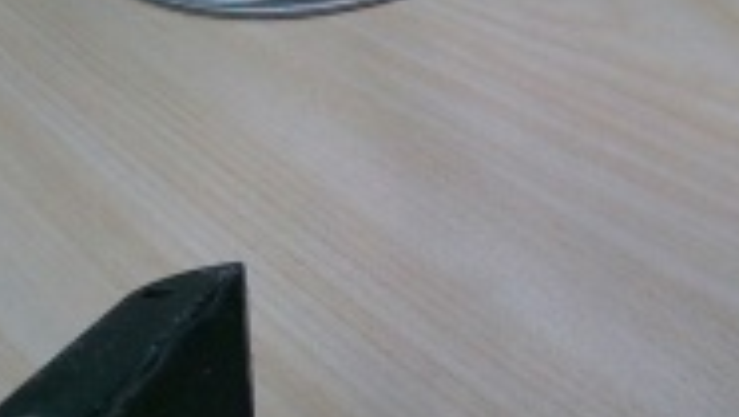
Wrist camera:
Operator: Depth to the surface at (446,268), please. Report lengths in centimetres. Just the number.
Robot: 15.3
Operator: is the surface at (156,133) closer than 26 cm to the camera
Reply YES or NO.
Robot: YES.
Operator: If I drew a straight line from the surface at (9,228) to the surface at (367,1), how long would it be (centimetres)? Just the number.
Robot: 8.9
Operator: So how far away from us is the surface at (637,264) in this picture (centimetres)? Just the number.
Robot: 14.5
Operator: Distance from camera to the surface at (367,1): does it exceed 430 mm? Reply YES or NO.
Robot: NO.
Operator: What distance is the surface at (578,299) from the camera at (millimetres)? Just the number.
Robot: 144
